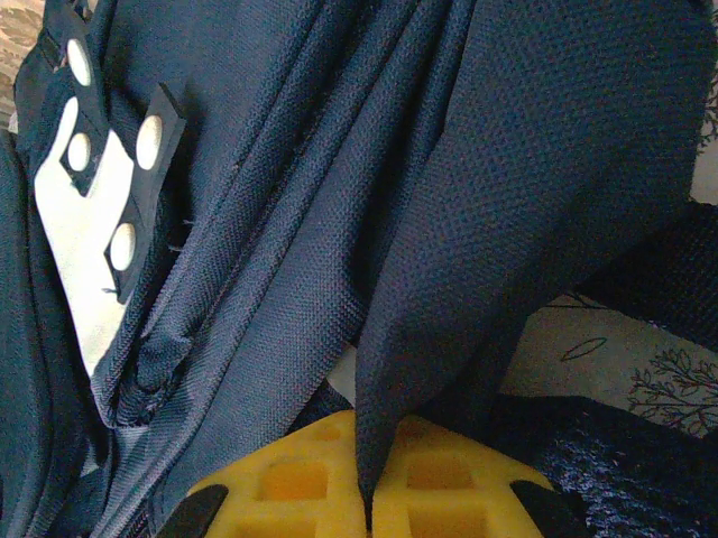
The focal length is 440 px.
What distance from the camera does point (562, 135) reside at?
0.199ft

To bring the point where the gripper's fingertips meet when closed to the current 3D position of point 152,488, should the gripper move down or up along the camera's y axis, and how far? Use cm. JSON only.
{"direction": "down", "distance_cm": 3.3}

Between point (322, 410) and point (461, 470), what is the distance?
4.4 cm

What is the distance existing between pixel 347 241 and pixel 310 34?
1.74 inches

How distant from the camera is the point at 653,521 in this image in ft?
0.265

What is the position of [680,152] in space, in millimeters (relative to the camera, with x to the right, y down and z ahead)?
(50, -18, 68)

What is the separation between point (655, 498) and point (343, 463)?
0.061 meters

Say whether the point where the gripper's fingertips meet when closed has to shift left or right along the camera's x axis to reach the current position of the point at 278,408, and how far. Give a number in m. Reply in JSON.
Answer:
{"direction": "left", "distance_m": 0.020}

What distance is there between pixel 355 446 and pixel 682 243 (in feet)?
0.240

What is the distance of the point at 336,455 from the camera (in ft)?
0.236

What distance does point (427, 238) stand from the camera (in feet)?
0.220

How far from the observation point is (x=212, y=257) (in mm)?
107

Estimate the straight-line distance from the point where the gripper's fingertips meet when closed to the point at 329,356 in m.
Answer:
0.019

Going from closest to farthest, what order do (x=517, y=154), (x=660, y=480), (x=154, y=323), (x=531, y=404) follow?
1. (x=517, y=154)
2. (x=660, y=480)
3. (x=531, y=404)
4. (x=154, y=323)

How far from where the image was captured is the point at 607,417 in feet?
0.306

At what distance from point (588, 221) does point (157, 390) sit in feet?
0.401

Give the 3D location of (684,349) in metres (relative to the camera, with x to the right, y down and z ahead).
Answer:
(0.066, 0.016, 0.088)

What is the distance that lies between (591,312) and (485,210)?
0.177 feet

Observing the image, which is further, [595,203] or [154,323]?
[154,323]

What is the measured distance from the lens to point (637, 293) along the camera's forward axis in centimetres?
9.0

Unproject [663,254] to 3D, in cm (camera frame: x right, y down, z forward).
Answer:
(6.0, -0.3, 8.6)

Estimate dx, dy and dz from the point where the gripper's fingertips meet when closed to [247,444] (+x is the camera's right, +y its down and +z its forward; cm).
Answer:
(-2.9, 0.7, 1.3)

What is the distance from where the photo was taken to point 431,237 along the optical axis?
0.220 feet

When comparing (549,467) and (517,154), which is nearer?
(517,154)

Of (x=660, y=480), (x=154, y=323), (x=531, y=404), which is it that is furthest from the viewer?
(x=154, y=323)

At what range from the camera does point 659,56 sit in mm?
60

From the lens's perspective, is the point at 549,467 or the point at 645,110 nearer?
the point at 645,110
